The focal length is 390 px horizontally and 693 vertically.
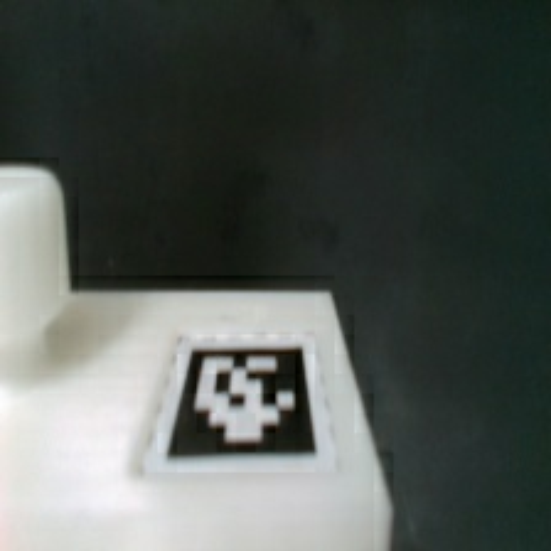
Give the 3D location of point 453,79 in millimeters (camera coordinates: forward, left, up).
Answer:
(131, -59, 36)

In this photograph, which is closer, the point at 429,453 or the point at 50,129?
the point at 50,129

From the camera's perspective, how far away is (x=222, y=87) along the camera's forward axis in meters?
0.127

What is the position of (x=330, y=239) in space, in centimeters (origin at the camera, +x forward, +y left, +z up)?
(13.8, -1.8, 0.6)

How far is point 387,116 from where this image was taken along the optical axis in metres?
0.132

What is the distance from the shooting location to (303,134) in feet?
0.430

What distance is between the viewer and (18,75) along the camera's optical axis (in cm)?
12.3

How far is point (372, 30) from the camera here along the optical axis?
0.127 metres

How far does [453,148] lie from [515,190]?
25 millimetres

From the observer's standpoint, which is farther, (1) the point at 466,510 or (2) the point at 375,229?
(1) the point at 466,510

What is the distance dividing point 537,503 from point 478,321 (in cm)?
5.7

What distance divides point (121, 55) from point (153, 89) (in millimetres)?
11

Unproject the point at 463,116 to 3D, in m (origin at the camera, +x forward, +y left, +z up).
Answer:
(0.133, -0.063, 0.030)

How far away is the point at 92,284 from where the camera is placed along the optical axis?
135 mm

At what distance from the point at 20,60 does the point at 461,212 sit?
5.88 inches

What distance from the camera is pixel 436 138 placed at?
134mm

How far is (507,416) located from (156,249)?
139mm

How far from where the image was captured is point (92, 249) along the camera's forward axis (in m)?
0.133

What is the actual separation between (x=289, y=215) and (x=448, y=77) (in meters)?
0.059

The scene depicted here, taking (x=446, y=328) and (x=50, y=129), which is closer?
(x=50, y=129)

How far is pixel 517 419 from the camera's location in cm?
15.5
